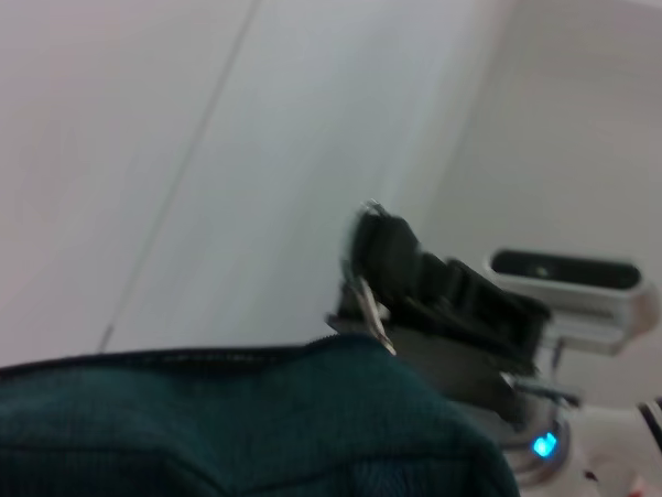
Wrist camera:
<question>What distance separates pixel (64, 54) from pixel (21, 148)? I need it in mm.</question>
<answer>Roughly 68 mm.</answer>
<question>Could you estimate how far pixel (198, 309) is from the camera? I need it in mm.</question>
<answer>Roughly 743 mm.</answer>
<question>What is the Euclidean distance between pixel (576, 24) and pixel (508, 112)? I need it in mm.</question>
<answer>Roughly 254 mm.</answer>
